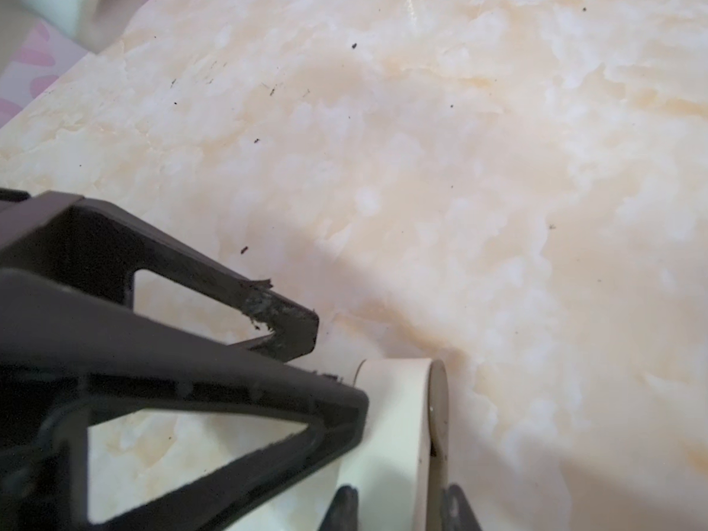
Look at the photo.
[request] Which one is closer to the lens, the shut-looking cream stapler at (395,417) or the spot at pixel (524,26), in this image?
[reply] the shut-looking cream stapler at (395,417)
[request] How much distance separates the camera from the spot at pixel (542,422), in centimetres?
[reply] 12.3 centimetres
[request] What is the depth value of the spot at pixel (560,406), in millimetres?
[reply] 123 millimetres
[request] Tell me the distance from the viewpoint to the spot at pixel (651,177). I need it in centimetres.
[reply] 14.9 centimetres
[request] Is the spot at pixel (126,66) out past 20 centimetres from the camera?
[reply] yes
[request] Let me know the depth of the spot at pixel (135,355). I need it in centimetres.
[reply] 6.9 centimetres
